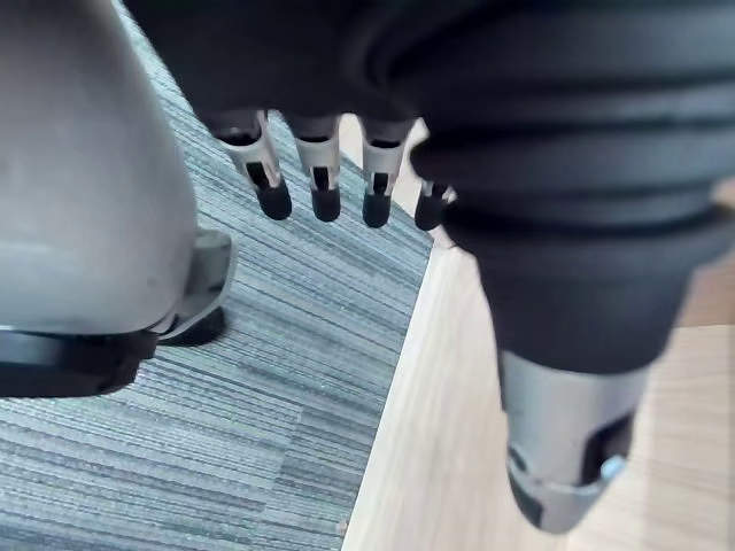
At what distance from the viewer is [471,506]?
0.454m

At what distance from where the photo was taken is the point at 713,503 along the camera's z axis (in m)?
0.416

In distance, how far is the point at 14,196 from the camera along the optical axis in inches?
3.32

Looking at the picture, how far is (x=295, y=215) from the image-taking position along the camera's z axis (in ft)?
1.636

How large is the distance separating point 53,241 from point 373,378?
448 millimetres

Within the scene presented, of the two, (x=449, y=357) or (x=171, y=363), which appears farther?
(x=449, y=357)

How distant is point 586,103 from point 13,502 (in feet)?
1.677

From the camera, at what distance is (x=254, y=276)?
17.98 inches

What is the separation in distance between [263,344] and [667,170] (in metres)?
0.455

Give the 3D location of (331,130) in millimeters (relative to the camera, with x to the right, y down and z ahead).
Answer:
(-16, -52, 118)

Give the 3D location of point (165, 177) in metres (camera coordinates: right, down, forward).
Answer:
(-0.073, -0.037, 0.122)

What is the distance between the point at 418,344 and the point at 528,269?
1.560ft

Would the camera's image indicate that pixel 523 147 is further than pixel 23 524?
No

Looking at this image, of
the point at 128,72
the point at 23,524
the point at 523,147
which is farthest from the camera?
the point at 23,524

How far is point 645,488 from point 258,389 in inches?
21.10

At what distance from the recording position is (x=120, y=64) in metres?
0.095

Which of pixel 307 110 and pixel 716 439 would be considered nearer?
pixel 307 110

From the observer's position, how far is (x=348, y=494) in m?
0.463

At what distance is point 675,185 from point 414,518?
480mm

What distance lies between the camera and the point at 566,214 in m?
0.043

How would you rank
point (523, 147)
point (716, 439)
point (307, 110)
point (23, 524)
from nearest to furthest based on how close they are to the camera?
point (523, 147) → point (307, 110) → point (23, 524) → point (716, 439)

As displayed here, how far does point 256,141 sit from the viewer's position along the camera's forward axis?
4.28 inches

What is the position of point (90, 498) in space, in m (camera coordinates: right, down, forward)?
(-0.287, 0.215, 0.345)
